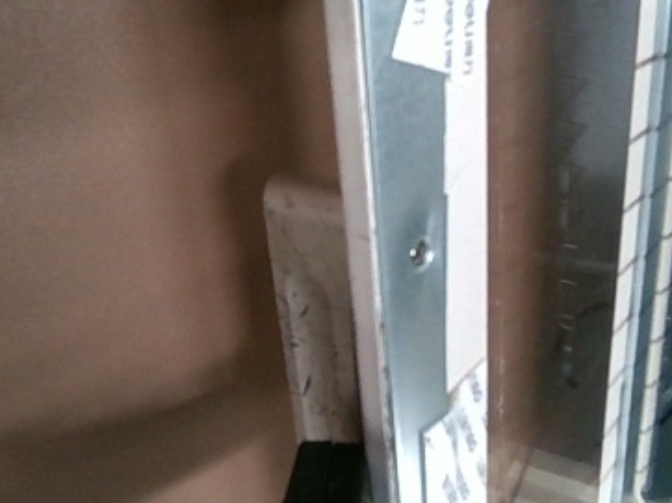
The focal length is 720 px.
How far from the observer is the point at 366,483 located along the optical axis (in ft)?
0.451

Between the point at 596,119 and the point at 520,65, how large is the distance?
3.0 centimetres

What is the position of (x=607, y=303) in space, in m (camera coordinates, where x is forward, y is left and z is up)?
(0.250, -0.097, -0.019)

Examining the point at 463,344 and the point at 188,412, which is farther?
the point at 188,412

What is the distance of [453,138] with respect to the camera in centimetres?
12.2

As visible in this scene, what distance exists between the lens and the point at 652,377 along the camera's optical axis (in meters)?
0.282

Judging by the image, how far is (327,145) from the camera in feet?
0.629

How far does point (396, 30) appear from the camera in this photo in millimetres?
105

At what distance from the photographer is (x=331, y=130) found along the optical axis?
191 millimetres

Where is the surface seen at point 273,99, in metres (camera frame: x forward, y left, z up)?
(0.176, 0.015, 0.037)

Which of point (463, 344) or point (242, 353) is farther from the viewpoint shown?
point (242, 353)

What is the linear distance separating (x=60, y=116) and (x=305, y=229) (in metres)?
0.053

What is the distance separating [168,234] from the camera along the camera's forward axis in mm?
167

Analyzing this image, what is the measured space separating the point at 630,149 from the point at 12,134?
0.175 metres

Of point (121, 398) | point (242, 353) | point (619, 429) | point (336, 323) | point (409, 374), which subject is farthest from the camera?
point (619, 429)

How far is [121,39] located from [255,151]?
0.042 metres

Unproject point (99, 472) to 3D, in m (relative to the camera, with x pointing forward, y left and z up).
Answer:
(0.173, 0.055, -0.052)

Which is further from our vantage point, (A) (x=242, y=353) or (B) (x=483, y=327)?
(A) (x=242, y=353)

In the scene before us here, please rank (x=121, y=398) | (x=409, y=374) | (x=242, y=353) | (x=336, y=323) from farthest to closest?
1. (x=242, y=353)
2. (x=121, y=398)
3. (x=336, y=323)
4. (x=409, y=374)

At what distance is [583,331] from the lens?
0.263 meters

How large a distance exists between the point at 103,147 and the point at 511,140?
0.457 ft

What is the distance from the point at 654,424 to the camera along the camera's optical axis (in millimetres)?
296

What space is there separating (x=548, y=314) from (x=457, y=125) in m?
0.167
